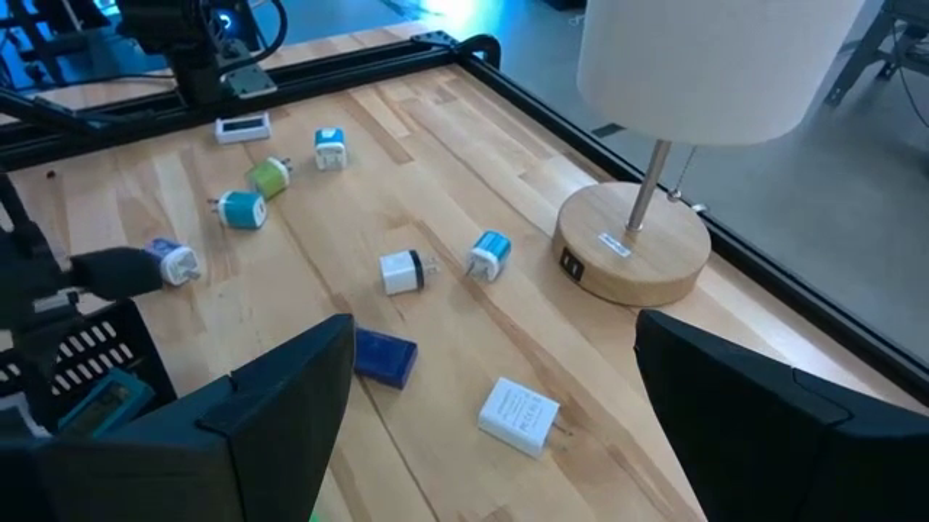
Question: If I'm facing the camera, should I look to my left or right of the white adapter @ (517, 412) to find the white cylinder @ (701, 71)?
Answer: left

Question: Moving leftward in the image from the white cylinder @ (701, 71), is the gripper heading toward or away from the white adapter?
Answer: toward

Question: If a horizontal line sweeps down the photo from its top edge, which would it touch first, the white cylinder @ (701, 71) or the white adapter?
Answer: the white cylinder

